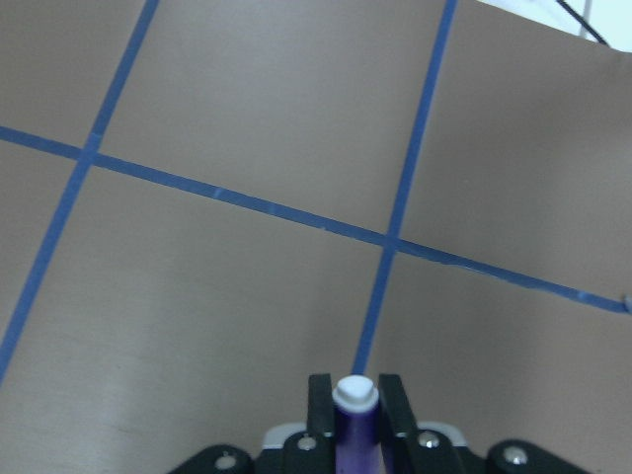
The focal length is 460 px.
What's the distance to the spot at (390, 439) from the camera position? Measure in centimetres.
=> about 11.5 centimetres
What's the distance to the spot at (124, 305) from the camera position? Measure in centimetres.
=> about 33.1 centimetres
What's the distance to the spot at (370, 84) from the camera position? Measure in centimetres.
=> about 39.7 centimetres
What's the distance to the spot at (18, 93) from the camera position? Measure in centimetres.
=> about 34.8 centimetres
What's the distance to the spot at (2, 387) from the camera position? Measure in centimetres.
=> about 30.8 centimetres
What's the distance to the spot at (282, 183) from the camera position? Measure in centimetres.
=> about 36.7 centimetres
